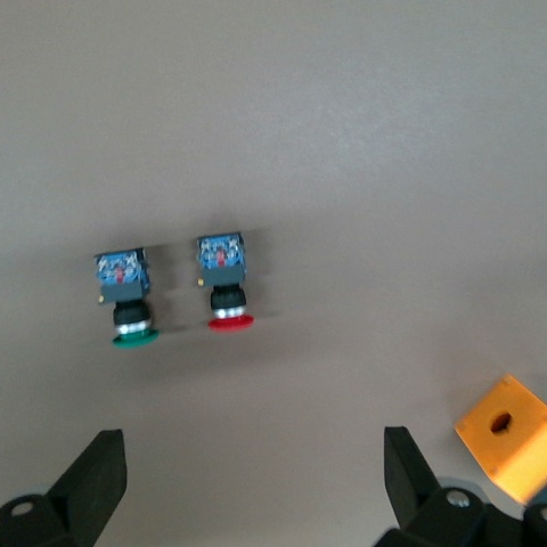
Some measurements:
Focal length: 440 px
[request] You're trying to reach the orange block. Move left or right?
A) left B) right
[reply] B
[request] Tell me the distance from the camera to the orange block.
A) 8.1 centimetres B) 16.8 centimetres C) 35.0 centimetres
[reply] C
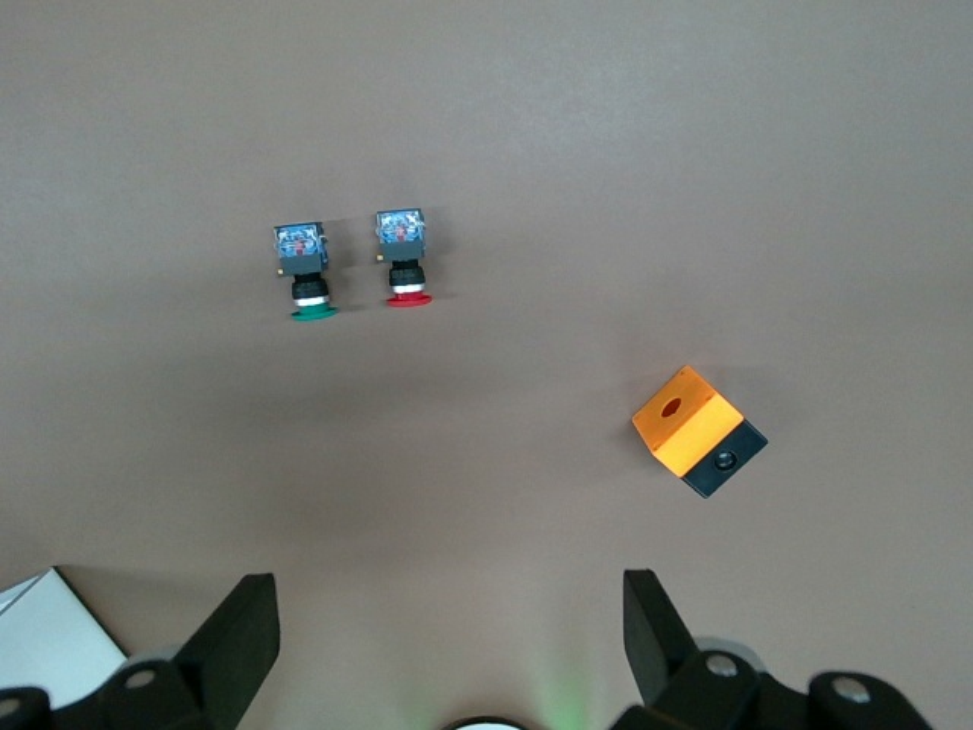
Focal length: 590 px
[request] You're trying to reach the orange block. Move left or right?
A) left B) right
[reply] B
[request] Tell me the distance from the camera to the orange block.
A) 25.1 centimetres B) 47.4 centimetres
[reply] B
